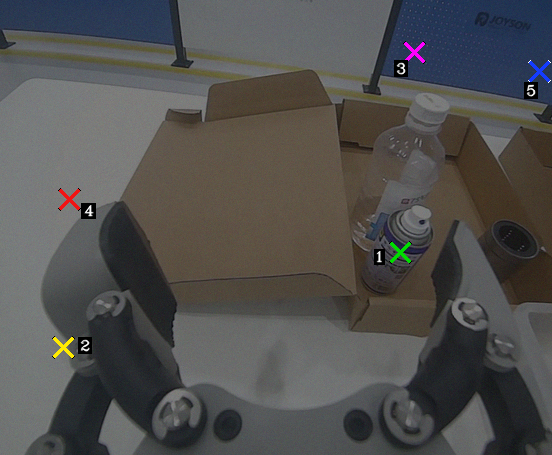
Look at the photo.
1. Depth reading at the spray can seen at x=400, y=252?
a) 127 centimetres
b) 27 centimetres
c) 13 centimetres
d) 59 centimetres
b
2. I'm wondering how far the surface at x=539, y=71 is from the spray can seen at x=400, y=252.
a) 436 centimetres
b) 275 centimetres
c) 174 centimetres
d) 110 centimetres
b
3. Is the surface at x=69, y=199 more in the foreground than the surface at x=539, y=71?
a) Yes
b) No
a
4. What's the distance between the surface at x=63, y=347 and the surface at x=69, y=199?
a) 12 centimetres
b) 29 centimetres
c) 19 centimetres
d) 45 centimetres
c
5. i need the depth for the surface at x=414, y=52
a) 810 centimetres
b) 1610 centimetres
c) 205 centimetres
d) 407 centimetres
c
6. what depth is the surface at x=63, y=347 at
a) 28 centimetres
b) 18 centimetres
a
